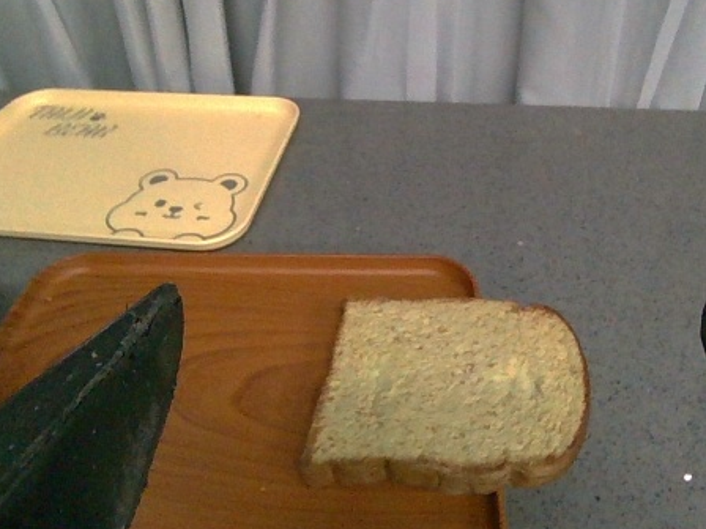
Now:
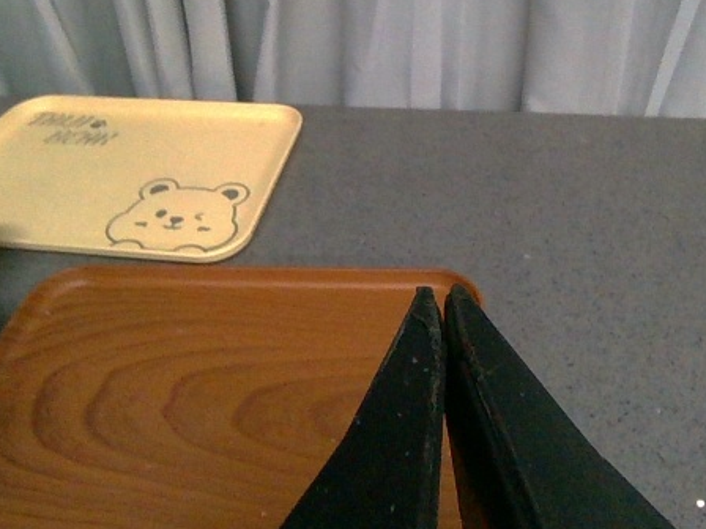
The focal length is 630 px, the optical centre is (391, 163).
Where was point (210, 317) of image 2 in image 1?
[210, 302]
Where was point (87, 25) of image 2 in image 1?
[86, 20]
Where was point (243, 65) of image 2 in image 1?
[241, 59]
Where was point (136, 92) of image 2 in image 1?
[135, 85]
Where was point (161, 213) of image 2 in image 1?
[160, 203]
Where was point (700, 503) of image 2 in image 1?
[687, 476]
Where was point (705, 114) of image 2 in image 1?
[696, 105]
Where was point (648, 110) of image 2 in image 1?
[640, 102]
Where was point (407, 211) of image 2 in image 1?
[403, 200]
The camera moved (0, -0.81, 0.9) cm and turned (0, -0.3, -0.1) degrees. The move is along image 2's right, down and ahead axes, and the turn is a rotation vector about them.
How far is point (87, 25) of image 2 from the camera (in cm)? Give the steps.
Same point in image 1: (86, 20)
Lens distortion: small
With the camera's turn undone = (86, 20) rotated by (0, 0.3, 0.1) degrees = (90, 20)
Parallax in y = 20 - 25 = -5 px, too small to triangulate
Depth ~ 66.1 cm
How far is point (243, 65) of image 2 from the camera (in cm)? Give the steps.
Same point in image 1: (241, 59)
Lens distortion: small
With the camera's turn undone = (241, 59) rotated by (0, 0.3, 0.1) degrees = (245, 59)
Parallax in y = 59 - 65 = -6 px, too small to triangulate
Depth ~ 66.8 cm
